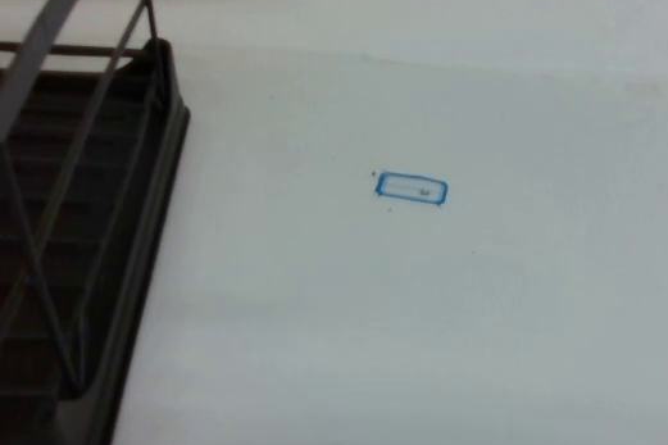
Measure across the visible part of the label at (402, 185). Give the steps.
Actual size ≈ 3.7 cm
Edge pixels: (378, 182), (446, 193)
Size in the image = sqrt((446 - 378)^2 + (193 - 182)^2) = 69 px
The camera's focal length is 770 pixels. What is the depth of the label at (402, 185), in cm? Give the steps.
Depth = focal length * actual size / size in the image = 770 * 3.7 / 69 = 41.3 cm
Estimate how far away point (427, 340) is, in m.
0.333
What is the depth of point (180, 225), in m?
0.375
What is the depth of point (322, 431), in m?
0.290
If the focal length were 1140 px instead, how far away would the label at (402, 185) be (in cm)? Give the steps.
Depth = focal length * actual size / size in the image = 1140 * 3.7 / 69 = 61.1 cm
